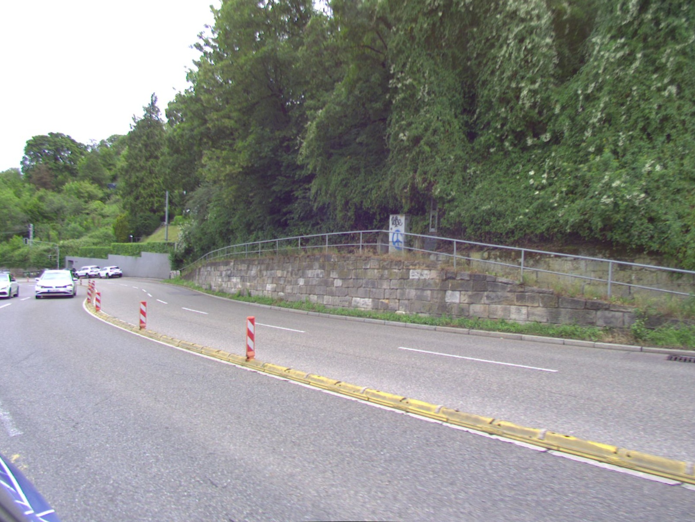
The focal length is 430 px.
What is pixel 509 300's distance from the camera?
10.7 meters

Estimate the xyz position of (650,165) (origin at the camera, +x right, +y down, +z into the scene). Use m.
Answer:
(7.24, -2.23, 10.27)

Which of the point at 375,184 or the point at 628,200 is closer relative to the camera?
the point at 628,200

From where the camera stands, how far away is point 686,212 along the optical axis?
31.7 ft

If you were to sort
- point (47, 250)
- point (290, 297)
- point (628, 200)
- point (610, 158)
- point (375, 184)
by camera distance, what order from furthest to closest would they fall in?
point (47, 250)
point (290, 297)
point (375, 184)
point (610, 158)
point (628, 200)

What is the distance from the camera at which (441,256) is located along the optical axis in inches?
556

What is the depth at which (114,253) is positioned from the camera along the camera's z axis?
6424cm

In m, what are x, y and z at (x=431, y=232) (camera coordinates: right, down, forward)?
(2.88, -0.95, 14.74)

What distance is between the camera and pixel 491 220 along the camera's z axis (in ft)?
42.6

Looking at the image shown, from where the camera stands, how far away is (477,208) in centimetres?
1331

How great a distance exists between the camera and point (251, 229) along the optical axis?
27.0 m

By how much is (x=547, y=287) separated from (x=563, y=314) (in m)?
1.90

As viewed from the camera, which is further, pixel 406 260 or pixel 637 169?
pixel 406 260

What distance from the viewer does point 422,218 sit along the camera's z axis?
15.2 meters

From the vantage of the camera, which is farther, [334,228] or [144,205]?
[144,205]

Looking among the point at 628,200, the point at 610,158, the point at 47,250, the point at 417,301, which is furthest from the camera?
the point at 47,250

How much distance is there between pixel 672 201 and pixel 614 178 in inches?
52.7

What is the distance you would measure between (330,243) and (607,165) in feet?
36.2

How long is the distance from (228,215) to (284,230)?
7713 mm

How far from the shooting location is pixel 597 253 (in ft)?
35.4

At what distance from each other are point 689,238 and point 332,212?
41.5 ft

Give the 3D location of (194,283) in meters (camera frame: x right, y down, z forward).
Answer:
(-11.95, 1.74, 34.05)

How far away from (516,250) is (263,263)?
1189 cm
